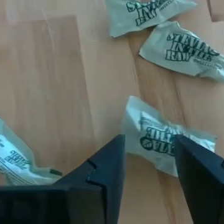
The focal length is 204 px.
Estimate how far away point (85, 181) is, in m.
0.060
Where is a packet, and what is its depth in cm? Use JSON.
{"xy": [168, 142], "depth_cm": 11.2}
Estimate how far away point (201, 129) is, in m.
0.123
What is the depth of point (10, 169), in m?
0.109
